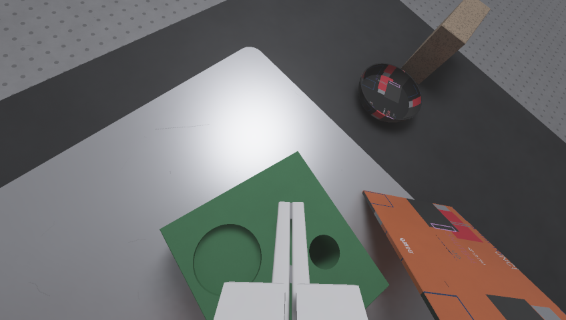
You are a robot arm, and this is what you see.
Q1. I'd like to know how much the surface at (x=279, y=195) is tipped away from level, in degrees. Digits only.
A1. 0

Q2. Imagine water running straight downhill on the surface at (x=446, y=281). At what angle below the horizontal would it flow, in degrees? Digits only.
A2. 42

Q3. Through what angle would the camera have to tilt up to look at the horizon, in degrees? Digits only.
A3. 67

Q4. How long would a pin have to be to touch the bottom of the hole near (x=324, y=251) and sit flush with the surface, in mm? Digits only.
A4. 42

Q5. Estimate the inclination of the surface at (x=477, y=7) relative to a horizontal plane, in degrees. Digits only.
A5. 0

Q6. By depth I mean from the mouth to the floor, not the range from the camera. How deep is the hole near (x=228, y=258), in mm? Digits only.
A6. 6

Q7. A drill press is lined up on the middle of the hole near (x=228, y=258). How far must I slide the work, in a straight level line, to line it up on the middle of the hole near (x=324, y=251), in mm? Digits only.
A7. 71

